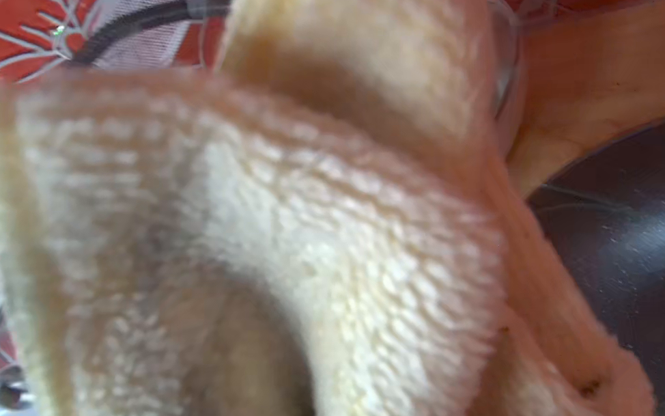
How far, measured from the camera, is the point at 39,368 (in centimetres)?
6.3

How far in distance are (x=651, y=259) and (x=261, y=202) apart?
1.259 ft

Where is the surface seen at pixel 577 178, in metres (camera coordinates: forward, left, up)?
(0.370, -0.198, 0.021)

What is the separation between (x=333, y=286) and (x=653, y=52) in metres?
0.533

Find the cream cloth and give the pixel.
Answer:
[268,286]

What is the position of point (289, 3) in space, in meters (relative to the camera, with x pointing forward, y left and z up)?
(0.060, 0.005, 0.023)

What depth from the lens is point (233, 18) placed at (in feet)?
0.202

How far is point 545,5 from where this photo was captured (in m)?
0.609

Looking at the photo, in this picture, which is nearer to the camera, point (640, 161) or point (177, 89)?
point (177, 89)

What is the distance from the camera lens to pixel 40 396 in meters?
0.065

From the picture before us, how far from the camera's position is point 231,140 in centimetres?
5.5

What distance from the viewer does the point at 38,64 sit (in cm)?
66.1

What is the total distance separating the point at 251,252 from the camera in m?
0.063

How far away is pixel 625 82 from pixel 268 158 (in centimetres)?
52.9

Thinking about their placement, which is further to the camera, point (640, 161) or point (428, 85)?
point (640, 161)

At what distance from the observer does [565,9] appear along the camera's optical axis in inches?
23.50
